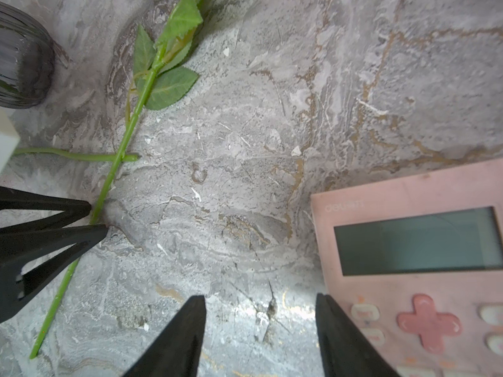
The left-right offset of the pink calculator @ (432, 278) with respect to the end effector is 7.3 cm to the right.
